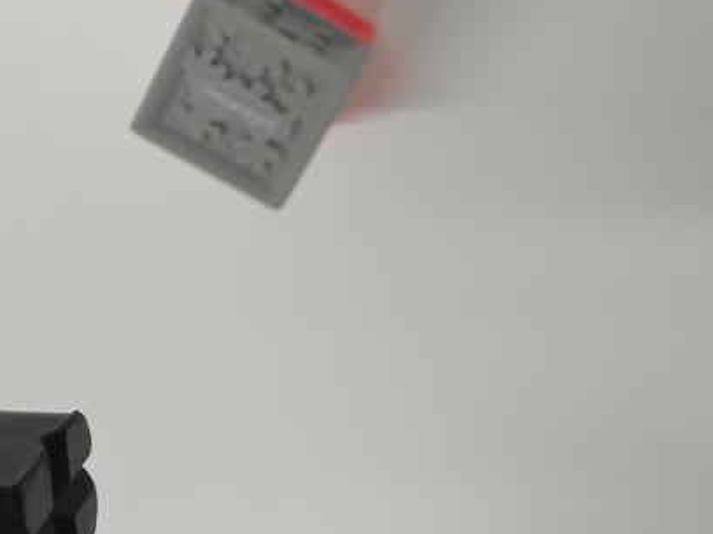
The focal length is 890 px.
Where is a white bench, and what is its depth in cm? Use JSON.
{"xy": [675, 133], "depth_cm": 39.8}
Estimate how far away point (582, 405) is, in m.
0.452
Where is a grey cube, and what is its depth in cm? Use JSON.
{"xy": [251, 86], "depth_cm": 28.7}
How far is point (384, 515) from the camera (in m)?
0.478
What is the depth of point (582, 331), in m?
0.436
